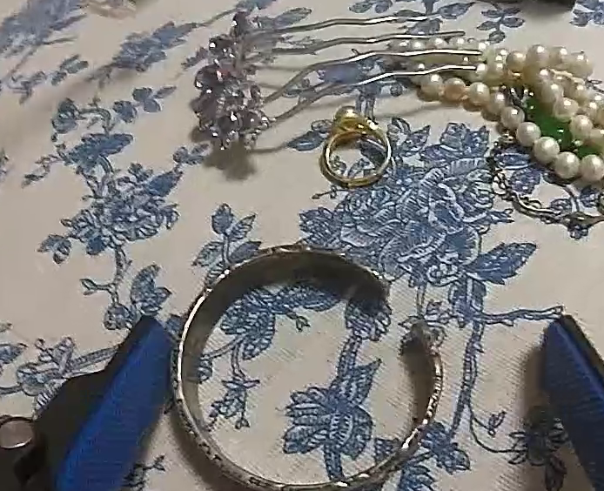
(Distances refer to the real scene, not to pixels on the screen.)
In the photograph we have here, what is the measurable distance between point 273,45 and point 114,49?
0.240ft

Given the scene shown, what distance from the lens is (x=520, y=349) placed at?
0.12 m

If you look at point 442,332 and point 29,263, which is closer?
point 442,332

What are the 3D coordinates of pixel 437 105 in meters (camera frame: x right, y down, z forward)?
(0.045, -0.046, 0.170)

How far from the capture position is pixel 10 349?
136mm

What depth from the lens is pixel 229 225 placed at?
152 mm

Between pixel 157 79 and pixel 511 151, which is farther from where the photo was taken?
pixel 157 79

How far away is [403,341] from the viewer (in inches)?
4.95

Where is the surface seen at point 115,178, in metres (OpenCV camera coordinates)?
(-0.062, -0.021, 0.168)

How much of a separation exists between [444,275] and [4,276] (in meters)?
0.13

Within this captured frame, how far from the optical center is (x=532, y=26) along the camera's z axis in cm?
19.1

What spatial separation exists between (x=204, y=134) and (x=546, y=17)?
0.15m

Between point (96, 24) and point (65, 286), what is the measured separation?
0.15 m

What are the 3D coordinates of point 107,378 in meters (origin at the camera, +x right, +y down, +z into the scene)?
(-0.037, 0.026, 0.095)

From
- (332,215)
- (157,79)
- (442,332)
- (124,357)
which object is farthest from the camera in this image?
(157,79)

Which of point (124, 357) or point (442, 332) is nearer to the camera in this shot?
point (124, 357)

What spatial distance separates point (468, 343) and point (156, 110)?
13.3cm

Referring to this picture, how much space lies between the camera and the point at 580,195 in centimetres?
14.2

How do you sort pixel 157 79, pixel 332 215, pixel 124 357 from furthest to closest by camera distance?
pixel 157 79, pixel 332 215, pixel 124 357

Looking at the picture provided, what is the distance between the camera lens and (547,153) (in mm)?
146

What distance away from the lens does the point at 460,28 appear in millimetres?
194

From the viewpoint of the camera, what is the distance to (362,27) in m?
0.20

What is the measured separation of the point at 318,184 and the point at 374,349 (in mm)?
54
